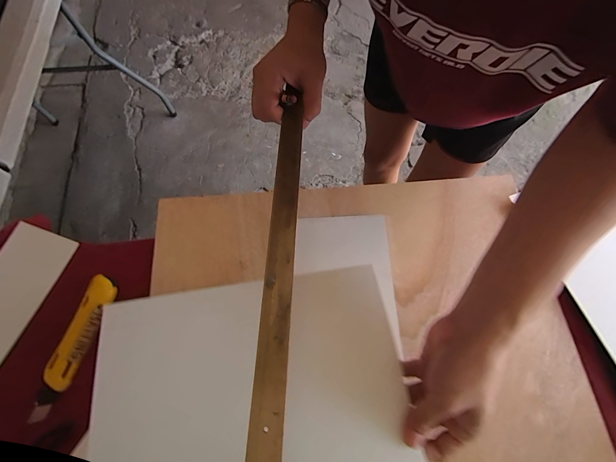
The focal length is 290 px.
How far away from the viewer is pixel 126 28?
1.632m

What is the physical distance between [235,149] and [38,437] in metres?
1.177

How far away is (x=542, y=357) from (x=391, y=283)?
19.7 centimetres

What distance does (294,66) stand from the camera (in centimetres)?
32.9

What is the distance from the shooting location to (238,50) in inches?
61.77

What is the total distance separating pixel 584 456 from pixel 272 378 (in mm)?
363

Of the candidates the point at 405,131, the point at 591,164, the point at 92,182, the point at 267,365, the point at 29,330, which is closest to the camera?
the point at 267,365

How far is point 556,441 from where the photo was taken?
1.045 ft

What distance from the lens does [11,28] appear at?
22.44 inches

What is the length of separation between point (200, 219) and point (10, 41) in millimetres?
553

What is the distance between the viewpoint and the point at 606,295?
1.416ft

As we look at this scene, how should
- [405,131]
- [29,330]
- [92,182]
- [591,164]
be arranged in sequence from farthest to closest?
[92,182] → [405,131] → [29,330] → [591,164]

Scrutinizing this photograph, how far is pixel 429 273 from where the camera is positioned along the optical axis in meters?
0.382

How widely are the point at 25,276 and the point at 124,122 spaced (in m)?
1.192

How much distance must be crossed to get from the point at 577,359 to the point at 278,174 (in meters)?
0.411

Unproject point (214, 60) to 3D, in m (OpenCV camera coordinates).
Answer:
(-0.492, -0.901, 1.540)

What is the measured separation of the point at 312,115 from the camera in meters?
0.352

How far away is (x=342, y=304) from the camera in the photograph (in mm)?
329

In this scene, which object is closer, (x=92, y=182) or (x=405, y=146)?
(x=405, y=146)

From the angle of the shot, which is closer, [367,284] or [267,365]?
[267,365]

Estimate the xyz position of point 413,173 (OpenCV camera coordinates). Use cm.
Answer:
(25.5, -13.9, 70.6)

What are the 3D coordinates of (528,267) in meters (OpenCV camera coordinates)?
(0.188, 0.031, 0.248)

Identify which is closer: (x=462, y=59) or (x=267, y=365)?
(x=267, y=365)
